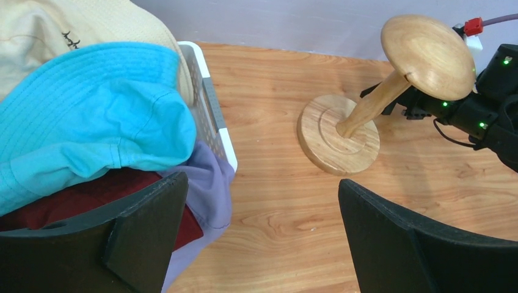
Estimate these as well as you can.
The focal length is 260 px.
If a cloth were dragged sideways across the view toward the right, which would be the final one it met, the teal hat at 92,116 or the lavender hat at 210,177? the lavender hat
If the lavender hat at 210,177 slid steadily rightward across the picture while the teal hat at 92,116 stayed put, would their side-to-side gap shrink at first? no
Is 'go right' good advice for getting the gripper to the dark red hat at 92,198, judging by the camera view? no
Treating the picture as a map oriented with north at the top, which is further south: the lavender hat at 210,177 or the teal hat at 92,116? the lavender hat
If you index the photo as a matrix with rows counted from the top, does the beige hat at 79,25 sit in a later row than the dark red hat at 92,198? no
